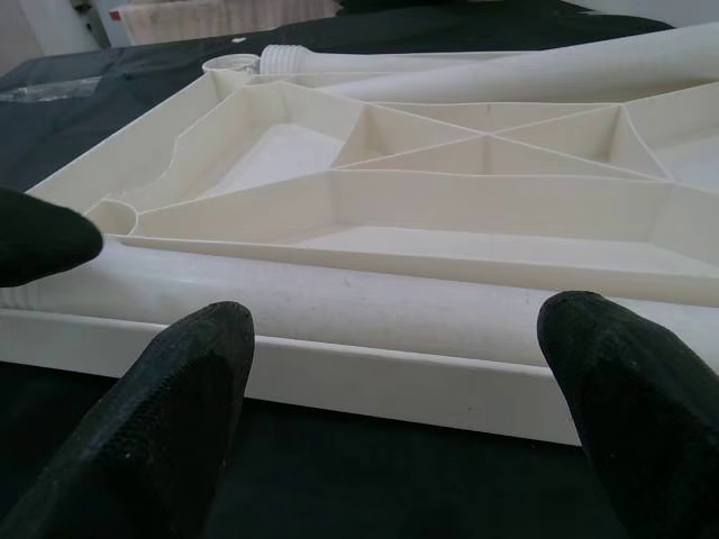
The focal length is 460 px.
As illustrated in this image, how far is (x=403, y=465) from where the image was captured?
14.7 cm

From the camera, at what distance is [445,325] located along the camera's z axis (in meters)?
0.129

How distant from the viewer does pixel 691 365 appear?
0.066 meters

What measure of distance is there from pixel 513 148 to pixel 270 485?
19.3 cm

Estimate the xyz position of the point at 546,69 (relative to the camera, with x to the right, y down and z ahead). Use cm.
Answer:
(12.1, -12.7, 29.3)

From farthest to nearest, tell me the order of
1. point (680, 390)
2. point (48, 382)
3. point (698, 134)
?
point (698, 134)
point (48, 382)
point (680, 390)

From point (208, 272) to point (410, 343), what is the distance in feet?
0.233

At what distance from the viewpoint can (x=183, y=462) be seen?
0.217ft

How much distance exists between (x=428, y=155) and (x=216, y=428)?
19.4cm

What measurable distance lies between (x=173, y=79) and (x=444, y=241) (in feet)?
1.342

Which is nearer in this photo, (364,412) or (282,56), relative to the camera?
(364,412)

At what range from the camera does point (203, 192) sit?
10.74 inches

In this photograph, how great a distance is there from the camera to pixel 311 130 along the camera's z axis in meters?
0.331

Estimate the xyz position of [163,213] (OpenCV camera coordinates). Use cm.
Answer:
(-8.4, -2.2, 19.2)

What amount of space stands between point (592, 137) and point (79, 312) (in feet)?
0.895

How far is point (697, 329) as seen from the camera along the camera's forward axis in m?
0.120

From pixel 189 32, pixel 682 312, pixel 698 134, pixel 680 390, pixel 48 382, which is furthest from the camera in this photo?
pixel 189 32

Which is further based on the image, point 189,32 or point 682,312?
point 189,32

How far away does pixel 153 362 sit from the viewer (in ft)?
0.225

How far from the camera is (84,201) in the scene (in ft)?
0.754

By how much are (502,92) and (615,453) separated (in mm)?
273

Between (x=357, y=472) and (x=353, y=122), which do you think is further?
(x=353, y=122)

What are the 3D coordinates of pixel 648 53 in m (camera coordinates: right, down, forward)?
(0.176, -0.130, 0.275)
